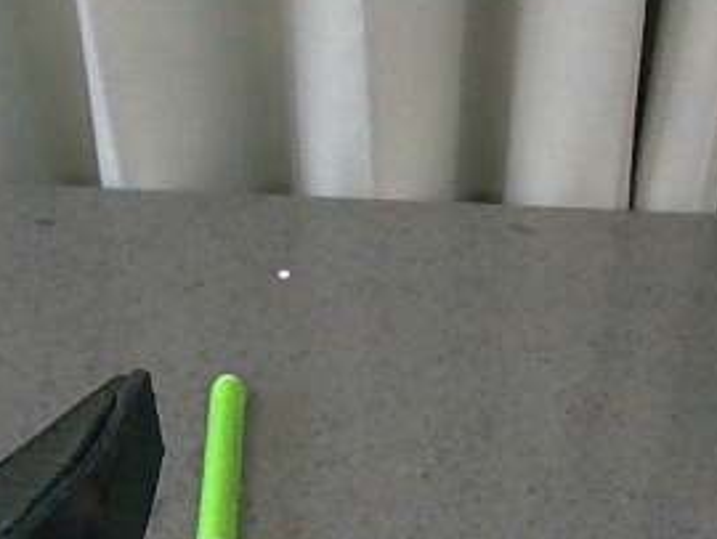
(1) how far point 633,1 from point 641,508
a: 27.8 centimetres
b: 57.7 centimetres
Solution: a
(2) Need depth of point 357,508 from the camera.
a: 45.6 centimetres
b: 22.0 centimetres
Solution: a
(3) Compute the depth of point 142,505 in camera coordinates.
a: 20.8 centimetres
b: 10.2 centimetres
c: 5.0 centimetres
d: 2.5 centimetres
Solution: b
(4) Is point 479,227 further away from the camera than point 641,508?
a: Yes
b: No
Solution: a
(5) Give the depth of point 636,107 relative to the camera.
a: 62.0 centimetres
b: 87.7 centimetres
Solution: a
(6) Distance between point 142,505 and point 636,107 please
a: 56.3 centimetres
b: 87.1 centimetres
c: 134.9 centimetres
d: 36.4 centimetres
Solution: a
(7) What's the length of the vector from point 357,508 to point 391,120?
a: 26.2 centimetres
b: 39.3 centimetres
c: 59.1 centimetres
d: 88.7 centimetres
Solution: a
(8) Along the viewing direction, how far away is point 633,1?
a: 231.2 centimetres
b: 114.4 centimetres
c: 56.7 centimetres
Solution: c
